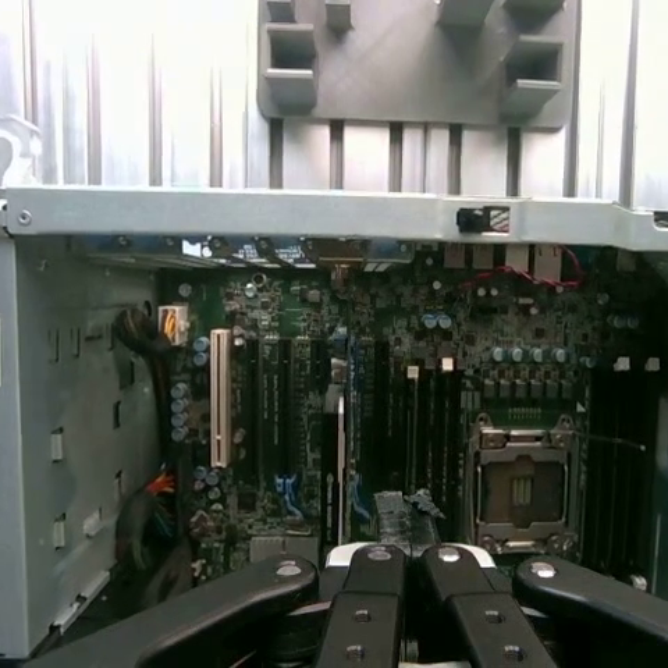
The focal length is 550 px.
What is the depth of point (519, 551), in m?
0.365
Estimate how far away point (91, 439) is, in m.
0.264
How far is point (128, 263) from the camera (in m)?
0.293
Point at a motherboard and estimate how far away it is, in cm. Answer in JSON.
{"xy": [337, 383], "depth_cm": 30.1}
